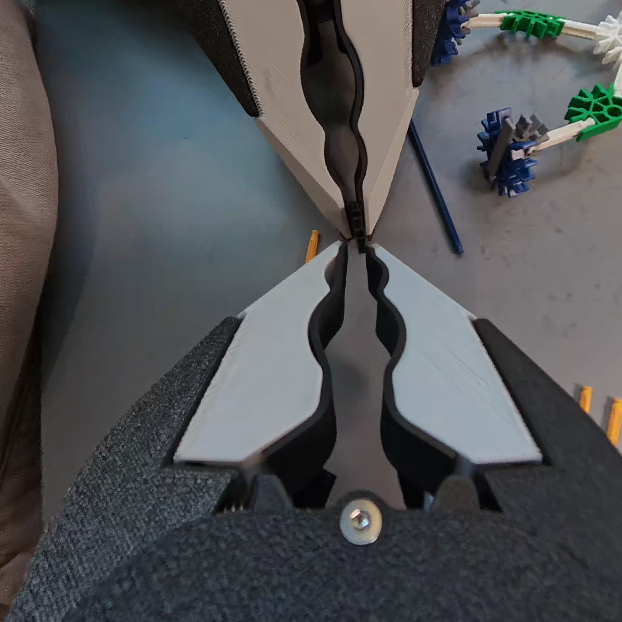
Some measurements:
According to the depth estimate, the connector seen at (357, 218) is 15.3 cm from the camera.
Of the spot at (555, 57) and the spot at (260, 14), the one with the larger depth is the spot at (555, 57).
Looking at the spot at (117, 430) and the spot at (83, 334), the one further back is the spot at (83, 334).
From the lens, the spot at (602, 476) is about 5.7 cm away.
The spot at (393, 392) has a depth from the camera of 7.6 cm.
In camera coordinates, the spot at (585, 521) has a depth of 5.2 cm.
